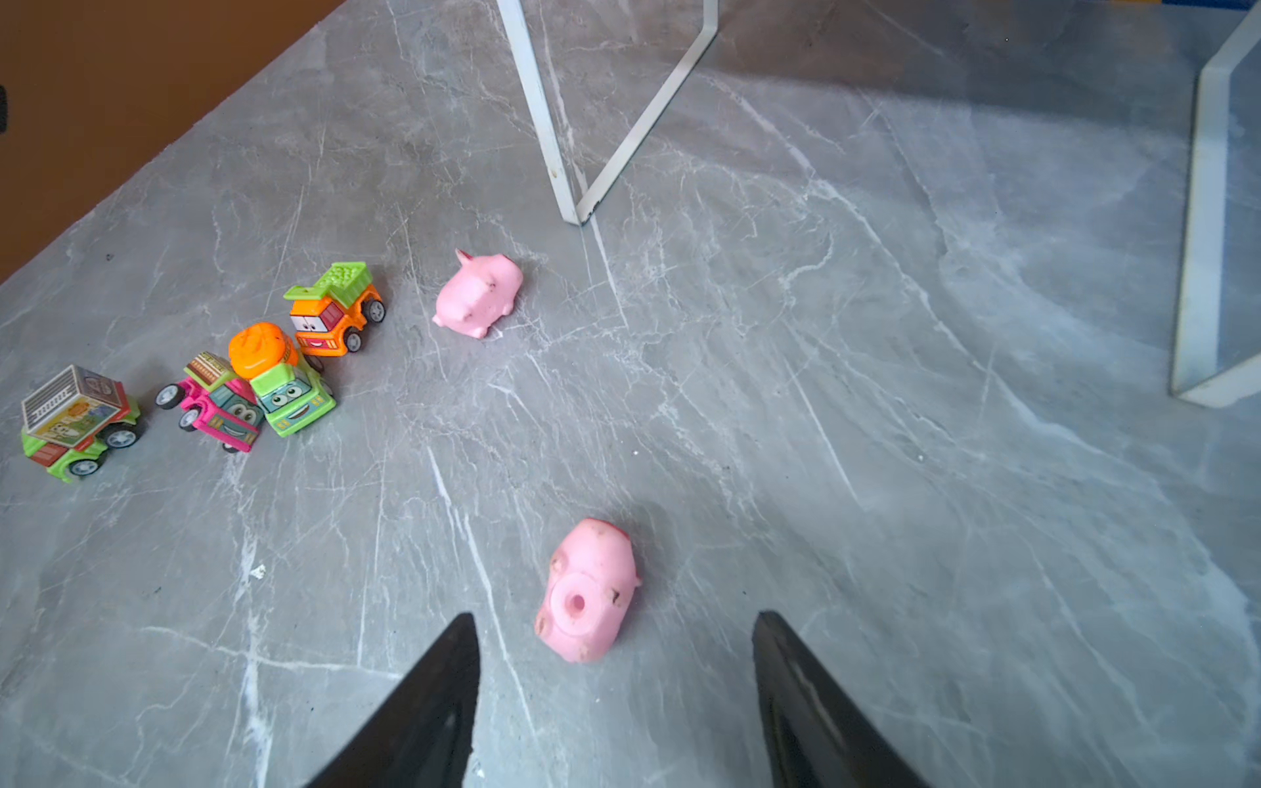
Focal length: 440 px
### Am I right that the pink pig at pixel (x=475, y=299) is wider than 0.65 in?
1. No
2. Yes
2. Yes

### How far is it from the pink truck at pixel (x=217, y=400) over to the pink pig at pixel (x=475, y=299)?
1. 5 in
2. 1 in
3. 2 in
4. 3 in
1. 5 in

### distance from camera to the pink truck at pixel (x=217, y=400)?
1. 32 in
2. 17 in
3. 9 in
3. 9 in

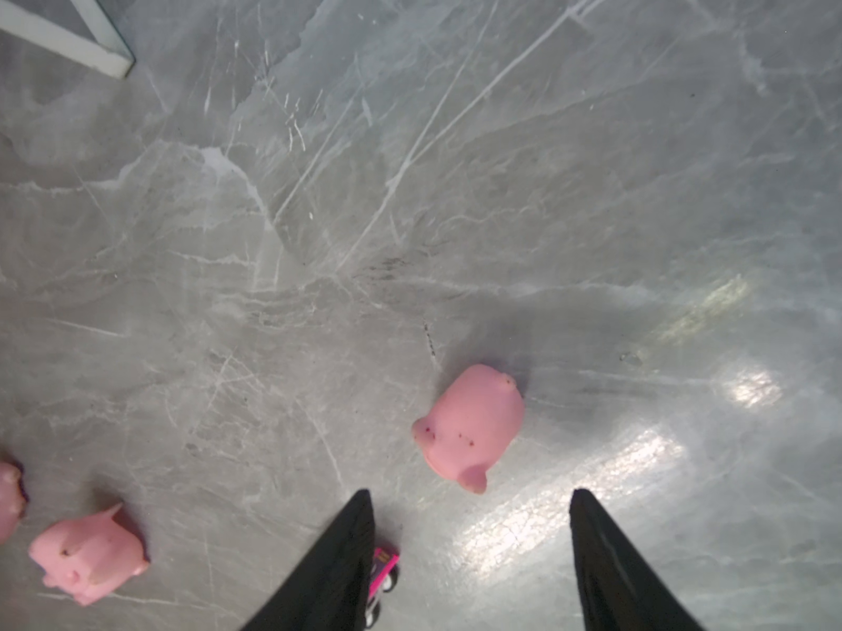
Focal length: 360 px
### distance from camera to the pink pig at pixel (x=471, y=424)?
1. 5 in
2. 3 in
1. 5 in

